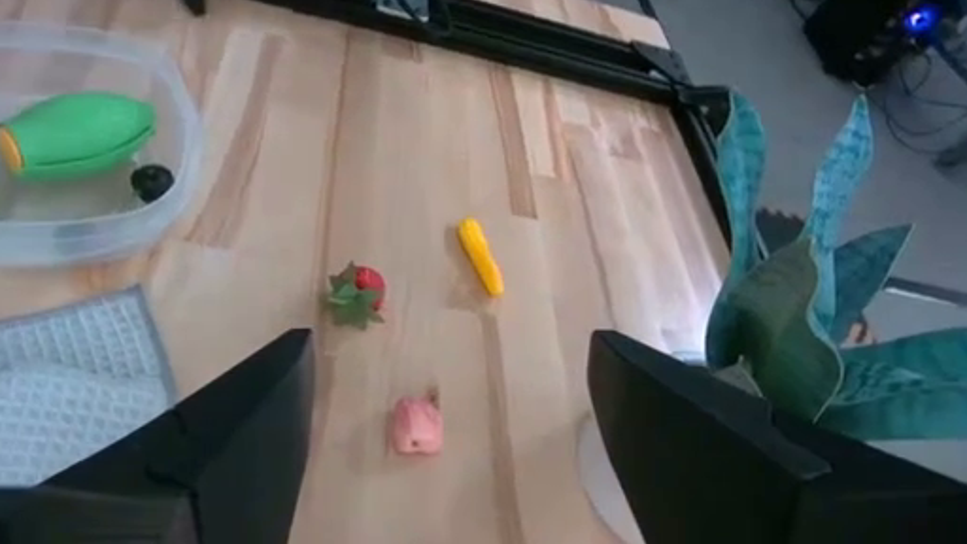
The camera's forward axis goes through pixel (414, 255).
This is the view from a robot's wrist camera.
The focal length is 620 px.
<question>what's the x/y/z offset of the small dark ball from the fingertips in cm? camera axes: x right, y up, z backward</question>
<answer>(-16.6, 6.3, -26.1)</answer>
